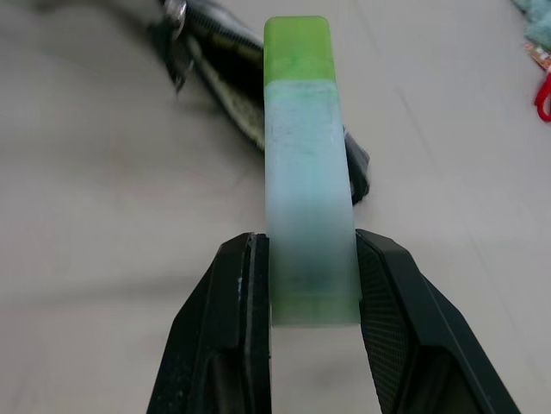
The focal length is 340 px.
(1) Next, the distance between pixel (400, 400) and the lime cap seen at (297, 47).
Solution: Straight line: 0.102 metres.
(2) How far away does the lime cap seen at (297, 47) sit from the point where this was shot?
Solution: The depth is 0.111 metres.
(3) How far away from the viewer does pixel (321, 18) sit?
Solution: 0.116 metres.
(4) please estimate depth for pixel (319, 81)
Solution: Pixel (319, 81) sits about 0.106 metres away.
